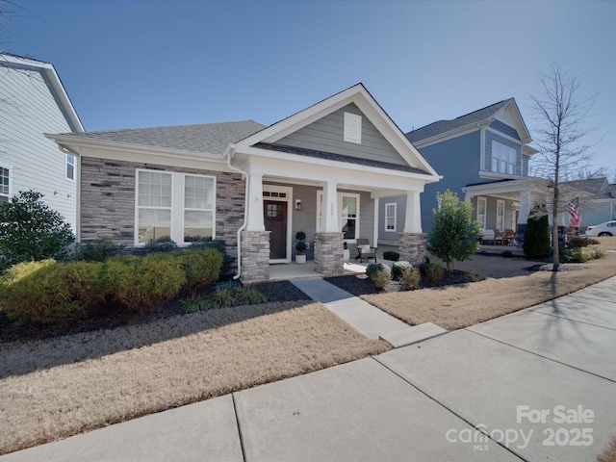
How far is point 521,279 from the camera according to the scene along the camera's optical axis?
7871mm

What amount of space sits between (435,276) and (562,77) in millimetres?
9266

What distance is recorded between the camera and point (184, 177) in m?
7.69

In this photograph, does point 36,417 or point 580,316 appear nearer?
point 36,417

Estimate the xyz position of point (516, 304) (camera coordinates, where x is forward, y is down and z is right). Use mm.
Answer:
(5402, 1566, 4432)

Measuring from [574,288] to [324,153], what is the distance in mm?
7582

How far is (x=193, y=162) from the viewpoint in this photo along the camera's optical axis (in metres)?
7.70

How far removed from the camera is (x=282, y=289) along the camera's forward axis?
6473 millimetres

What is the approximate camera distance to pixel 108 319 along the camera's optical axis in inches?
186

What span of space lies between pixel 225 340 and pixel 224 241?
15.8 feet

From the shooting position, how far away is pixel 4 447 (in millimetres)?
1979

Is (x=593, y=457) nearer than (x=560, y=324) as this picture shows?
Yes

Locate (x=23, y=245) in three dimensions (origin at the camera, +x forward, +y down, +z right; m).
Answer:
(5.23, 0.31, -5.86)

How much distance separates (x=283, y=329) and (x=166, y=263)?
8.86ft

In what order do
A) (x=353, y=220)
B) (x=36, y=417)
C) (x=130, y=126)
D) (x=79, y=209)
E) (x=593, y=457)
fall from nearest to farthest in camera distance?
(x=593, y=457), (x=36, y=417), (x=79, y=209), (x=130, y=126), (x=353, y=220)

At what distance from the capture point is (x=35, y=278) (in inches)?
159

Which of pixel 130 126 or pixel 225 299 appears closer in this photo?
pixel 225 299

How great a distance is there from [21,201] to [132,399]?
5.88m

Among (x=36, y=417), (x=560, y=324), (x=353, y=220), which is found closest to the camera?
(x=36, y=417)

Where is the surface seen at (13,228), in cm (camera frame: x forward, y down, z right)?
(527, -5, -610)

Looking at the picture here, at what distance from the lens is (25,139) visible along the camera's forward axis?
31.2ft

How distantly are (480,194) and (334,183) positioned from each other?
463 inches

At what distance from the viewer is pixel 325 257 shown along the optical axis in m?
7.80
